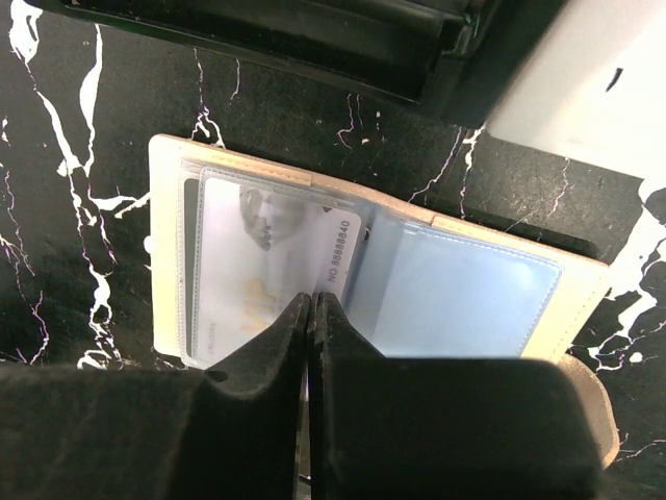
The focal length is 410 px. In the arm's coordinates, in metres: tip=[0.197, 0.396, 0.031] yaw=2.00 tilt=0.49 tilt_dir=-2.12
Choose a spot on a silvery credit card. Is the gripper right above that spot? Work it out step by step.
Silvery credit card: pixel (272, 245)
Going straight down, the gripper lands at: (322, 281)
Offset right in the image ≈ -0.015 m
Offset up in the image ≈ 0.019 m
Image right, in the arm's axes = (cos(yaw), sin(yaw)) = (cos(2.00), sin(2.00)) = (-0.416, 0.909)
Image up, in the arm's axes = (-sin(yaw), cos(yaw)) = (-0.909, -0.416)
Move = offset right × image right + offset up × image up = -0.015 × (-0.416, 0.909) + 0.019 × (-0.909, -0.416) = (-0.011, -0.022) m
Goal = tip + move = (0.197, 0.396) + (-0.011, -0.022) = (0.186, 0.374) m
Length of the move = √((-0.011)² + (-0.022)²) = 0.025 m
Lined up (within 0.02 m)? 0.025 ≥ 0.02, so no
